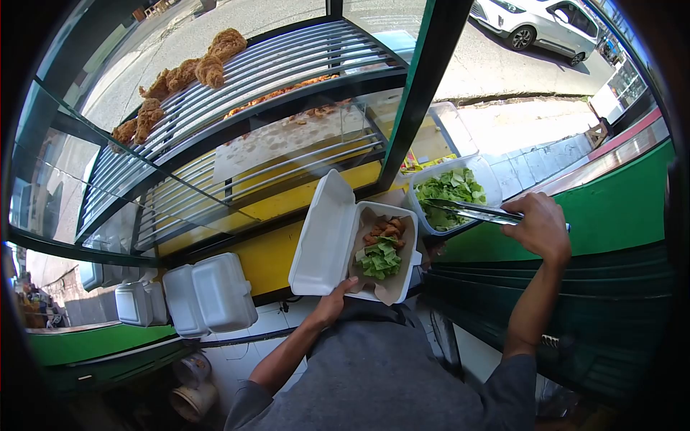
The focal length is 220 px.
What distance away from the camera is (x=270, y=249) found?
1.706 feet

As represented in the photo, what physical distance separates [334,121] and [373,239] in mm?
269

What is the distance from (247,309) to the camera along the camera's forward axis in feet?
1.433

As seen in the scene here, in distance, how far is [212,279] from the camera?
1.336ft

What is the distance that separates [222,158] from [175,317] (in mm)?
428

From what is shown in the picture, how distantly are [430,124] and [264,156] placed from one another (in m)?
0.465

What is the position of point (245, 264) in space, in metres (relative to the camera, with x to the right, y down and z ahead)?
(-0.245, 0.130, 0.501)

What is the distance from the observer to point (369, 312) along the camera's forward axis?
1.472ft

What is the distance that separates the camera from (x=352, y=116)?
0.462 m

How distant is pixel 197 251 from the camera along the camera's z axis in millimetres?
461

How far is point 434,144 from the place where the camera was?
573 millimetres

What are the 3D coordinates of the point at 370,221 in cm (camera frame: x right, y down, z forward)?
(5.4, 1.8, 45.5)

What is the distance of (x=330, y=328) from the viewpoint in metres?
0.405

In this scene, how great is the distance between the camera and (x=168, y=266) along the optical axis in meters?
0.456

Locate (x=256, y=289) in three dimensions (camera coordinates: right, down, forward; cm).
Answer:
(-21.2, 18.6, 48.1)
